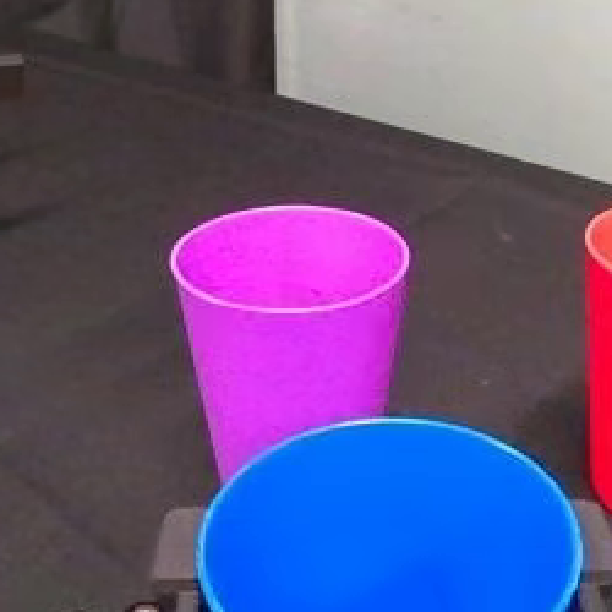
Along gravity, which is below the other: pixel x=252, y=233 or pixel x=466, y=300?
Pixel x=466, y=300 is lower.

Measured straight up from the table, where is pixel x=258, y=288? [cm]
Its height is 6 centimeters.

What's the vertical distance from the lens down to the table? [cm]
It's 20 centimeters up.

